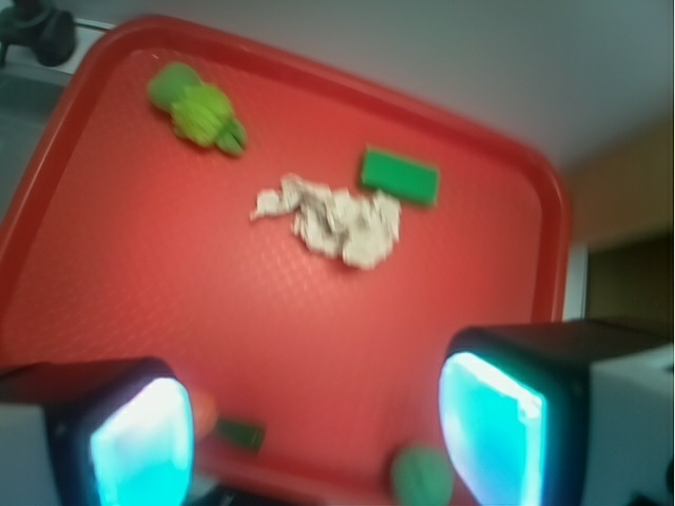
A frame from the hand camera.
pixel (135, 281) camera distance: 23 centimetres
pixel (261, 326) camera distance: 24 centimetres
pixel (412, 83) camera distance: 27 centimetres
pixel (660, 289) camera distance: 24 centimetres
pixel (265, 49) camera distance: 26 centimetres
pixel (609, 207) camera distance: 26 centimetres
